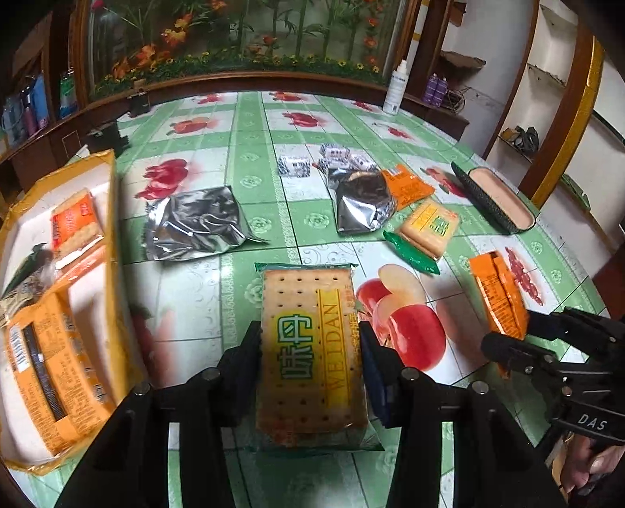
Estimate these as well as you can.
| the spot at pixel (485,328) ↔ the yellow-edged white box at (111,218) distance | 12.1 inches |
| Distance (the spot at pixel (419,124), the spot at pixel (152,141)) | 23.8 inches |
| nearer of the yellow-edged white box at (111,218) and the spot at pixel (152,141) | The yellow-edged white box at (111,218) |
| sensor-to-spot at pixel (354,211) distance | 8.3 inches |
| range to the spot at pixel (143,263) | 6.2 inches |
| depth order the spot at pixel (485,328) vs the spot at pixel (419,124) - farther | The spot at pixel (419,124) |
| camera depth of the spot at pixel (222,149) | 11.3 inches |
